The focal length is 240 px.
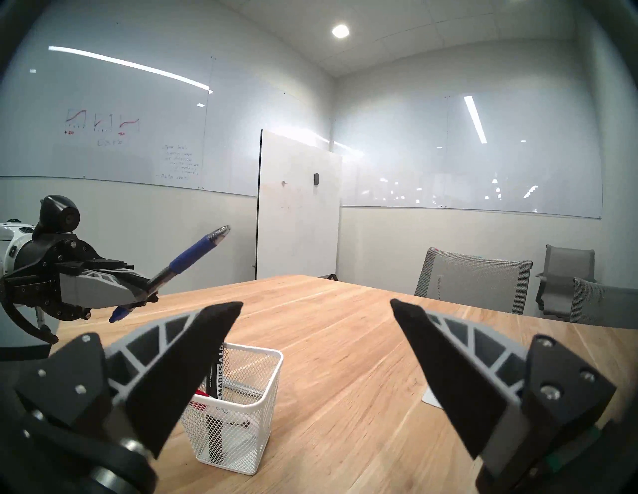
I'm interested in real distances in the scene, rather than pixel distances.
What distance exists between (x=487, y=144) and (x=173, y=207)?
9.417ft

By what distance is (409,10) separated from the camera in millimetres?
1836

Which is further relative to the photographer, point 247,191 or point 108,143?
point 247,191

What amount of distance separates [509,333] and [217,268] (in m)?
2.16

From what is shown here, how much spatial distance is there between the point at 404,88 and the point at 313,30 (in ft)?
3.90

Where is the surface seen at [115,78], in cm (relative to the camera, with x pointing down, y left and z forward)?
(-116.7, 143.3, 138.7)

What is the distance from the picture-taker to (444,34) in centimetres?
206.2

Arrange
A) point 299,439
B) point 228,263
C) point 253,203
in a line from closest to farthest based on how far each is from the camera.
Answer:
point 299,439 → point 228,263 → point 253,203

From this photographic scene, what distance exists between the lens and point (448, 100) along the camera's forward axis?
2307 mm

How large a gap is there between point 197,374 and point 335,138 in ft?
11.53

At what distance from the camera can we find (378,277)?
2.88 m

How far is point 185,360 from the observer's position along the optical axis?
0.07 meters

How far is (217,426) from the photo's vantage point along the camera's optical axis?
19.2 cm

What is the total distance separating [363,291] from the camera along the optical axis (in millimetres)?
951

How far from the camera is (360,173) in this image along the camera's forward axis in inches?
118.85

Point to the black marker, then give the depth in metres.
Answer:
[216, 374], 0.253 metres

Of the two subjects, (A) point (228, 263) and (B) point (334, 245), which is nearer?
(A) point (228, 263)

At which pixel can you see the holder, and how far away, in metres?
[241,407], 0.184 metres

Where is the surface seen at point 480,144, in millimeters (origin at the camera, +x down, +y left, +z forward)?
(-936, -1601, 2142)
